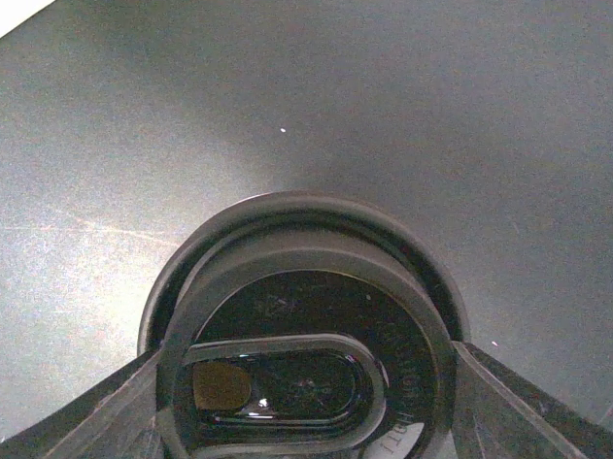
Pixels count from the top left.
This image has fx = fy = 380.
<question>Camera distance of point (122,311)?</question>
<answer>about 8.4 inches</answer>
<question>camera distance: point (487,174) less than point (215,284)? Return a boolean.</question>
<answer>false</answer>
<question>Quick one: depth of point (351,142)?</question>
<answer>about 8.1 inches</answer>
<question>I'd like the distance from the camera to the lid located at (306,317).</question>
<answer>about 3.5 inches</answer>
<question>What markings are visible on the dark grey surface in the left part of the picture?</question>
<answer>Faint, light scratch lines</answer>
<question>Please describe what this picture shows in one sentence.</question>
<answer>A round, dark plastic lid with a raised rim lies on a dark grey surface, with parts of a gripper visible at the bottom edge of the picture.</answer>
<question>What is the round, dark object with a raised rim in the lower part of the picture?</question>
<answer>A plastic cup lid</answer>
